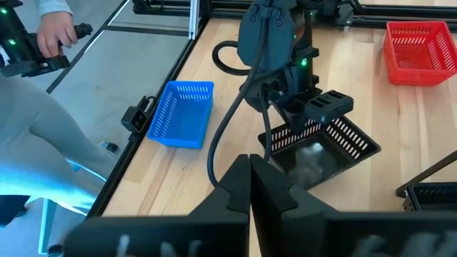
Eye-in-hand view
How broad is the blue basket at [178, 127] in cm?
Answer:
About 11.7 cm.
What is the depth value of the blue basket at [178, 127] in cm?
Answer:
About 52.9 cm.
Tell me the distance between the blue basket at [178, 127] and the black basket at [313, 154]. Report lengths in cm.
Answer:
About 29.3 cm.
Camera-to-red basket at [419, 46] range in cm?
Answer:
About 55.2 cm.
